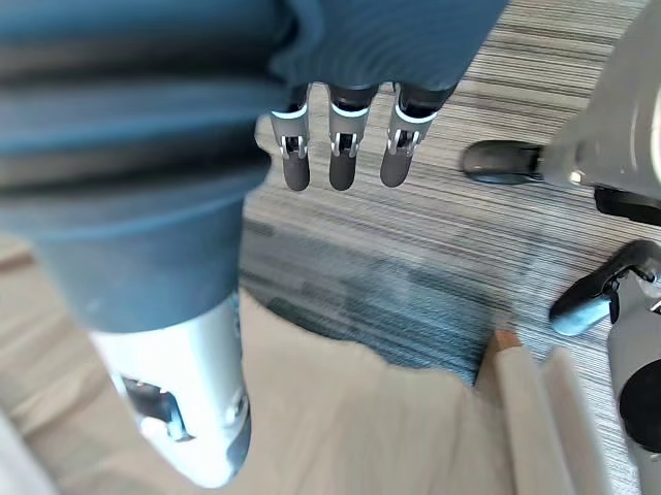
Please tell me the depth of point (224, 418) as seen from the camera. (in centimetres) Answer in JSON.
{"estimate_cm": 9.4}
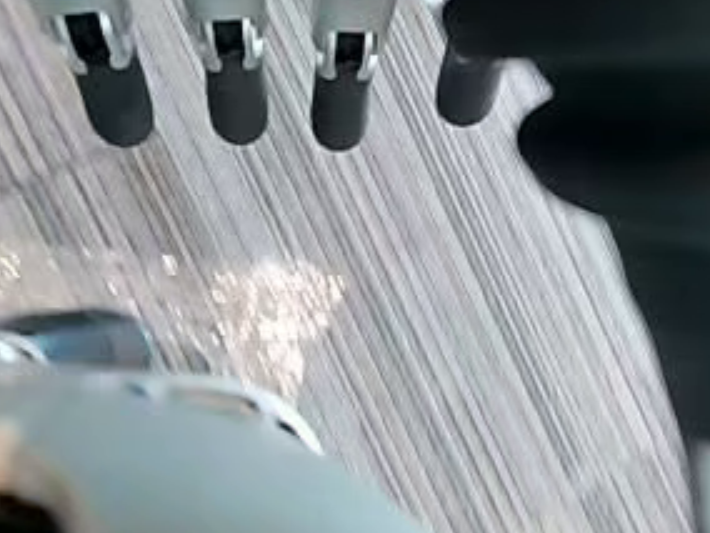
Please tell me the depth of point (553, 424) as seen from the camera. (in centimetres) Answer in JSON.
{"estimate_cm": 70.4}
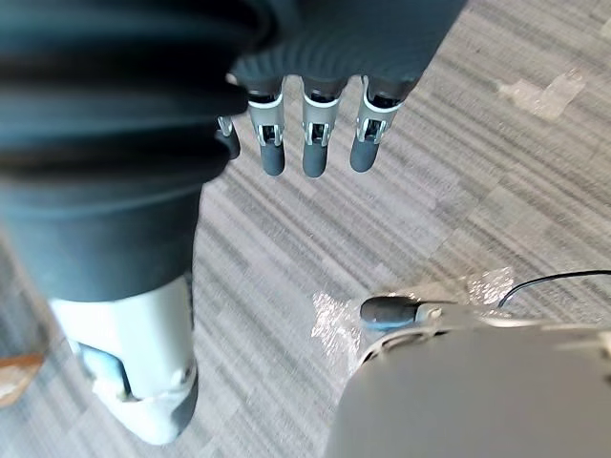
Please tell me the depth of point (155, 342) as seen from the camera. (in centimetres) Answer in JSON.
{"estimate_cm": 6.9}
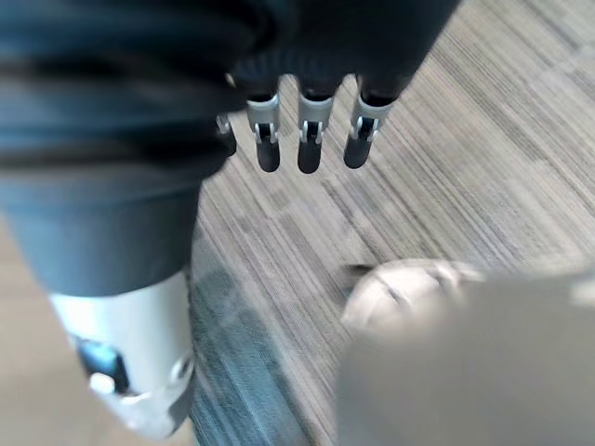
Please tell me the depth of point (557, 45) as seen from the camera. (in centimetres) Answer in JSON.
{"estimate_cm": 62.6}
